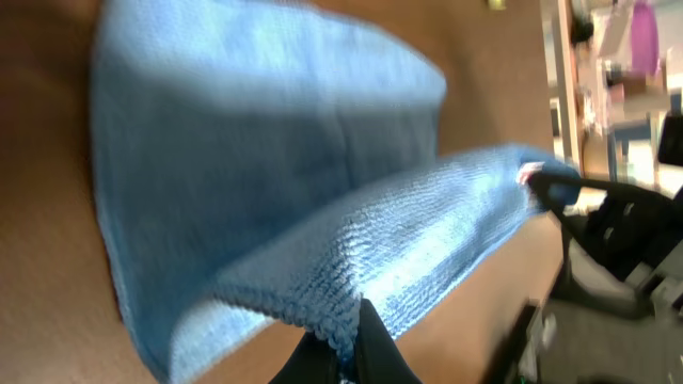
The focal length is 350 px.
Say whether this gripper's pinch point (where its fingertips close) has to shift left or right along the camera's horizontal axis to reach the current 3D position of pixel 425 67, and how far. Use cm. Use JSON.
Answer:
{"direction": "right", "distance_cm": 8.3}

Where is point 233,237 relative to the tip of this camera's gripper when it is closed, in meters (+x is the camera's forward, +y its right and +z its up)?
(0.085, -0.057, 0.010)

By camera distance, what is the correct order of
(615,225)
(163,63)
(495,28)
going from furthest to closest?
(495,28) → (615,225) → (163,63)

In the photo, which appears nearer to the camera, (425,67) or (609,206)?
(609,206)

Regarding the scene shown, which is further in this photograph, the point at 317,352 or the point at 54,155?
the point at 54,155

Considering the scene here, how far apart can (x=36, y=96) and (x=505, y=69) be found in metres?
0.599

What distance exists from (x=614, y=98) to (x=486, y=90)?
152.1 cm

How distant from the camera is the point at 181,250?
0.525ft

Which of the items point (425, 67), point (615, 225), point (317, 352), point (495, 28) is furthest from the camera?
point (495, 28)

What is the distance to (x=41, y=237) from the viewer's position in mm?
124

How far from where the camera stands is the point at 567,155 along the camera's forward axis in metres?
1.084

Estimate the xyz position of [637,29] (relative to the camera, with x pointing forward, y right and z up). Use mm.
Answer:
(1371, 1173, 652)

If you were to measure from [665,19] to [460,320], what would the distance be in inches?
91.08

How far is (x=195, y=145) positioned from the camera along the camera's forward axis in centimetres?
16.7

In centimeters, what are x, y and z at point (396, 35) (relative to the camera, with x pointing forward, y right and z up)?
(31.0, 4.7, 14.1)

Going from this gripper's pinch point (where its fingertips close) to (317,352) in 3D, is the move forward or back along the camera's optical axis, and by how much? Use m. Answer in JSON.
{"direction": "back", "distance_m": 0.031}

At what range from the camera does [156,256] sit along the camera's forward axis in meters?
0.152

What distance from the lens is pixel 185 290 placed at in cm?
16.0

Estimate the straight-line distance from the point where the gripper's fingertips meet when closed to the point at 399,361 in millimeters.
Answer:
36

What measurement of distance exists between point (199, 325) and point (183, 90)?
4.43 inches

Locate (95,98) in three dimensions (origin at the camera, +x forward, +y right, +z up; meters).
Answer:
(0.137, -0.099, 0.038)

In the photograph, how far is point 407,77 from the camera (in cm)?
32.1

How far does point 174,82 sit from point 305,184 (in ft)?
0.305

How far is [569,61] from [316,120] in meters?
1.136

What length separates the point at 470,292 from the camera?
1.382 feet

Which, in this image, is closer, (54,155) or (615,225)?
(54,155)

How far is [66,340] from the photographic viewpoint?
12.8 centimetres
